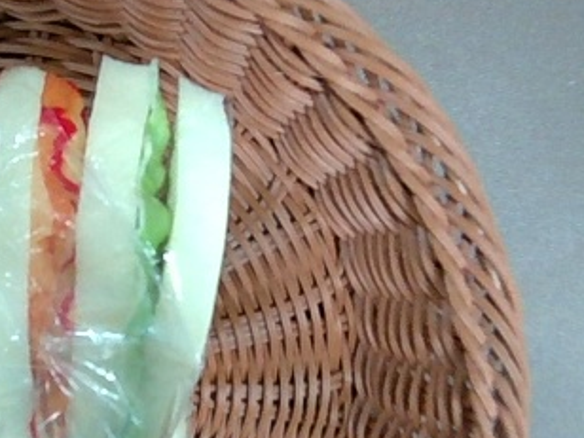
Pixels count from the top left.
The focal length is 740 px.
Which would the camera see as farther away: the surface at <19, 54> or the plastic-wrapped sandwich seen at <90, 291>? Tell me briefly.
Looks like the surface at <19, 54>.
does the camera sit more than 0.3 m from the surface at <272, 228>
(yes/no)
no
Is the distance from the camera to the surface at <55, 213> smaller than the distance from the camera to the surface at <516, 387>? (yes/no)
yes
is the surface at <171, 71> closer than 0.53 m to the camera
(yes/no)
yes
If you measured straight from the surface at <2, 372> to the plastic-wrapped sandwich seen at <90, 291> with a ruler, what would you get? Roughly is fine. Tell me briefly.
0.02 m or so.
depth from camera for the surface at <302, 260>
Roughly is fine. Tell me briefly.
It's about 0.23 m away.
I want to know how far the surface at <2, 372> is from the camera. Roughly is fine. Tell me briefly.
Maybe 0.13 m.
